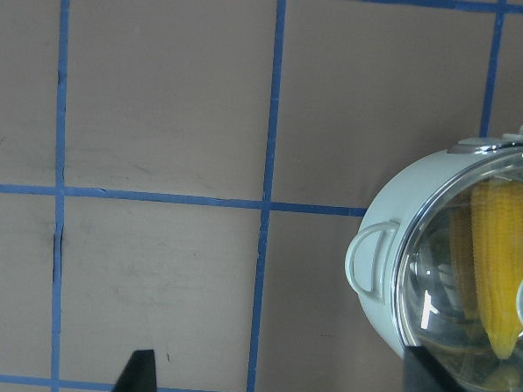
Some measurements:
Input: What left/right and up/down correction puts the corn at (497, 201) dead ahead of the jaws? Round it. Write numbers in words.
Output: Twenty-two centimetres to the right / four centimetres up
Input: how far in front of the tool tip is the lid at (459, 263), along the approach
Round it. Write numbers in words.
Output: Twenty-eight centimetres
Input: Does the TCP fall short of the corn at (497, 201) after 9 centimetres along its heading?
Output: Yes
Input: sideways offset the lid at (459, 263) vs gripper
Round it. Write numbers in words.
Output: Twenty-two centimetres to the right
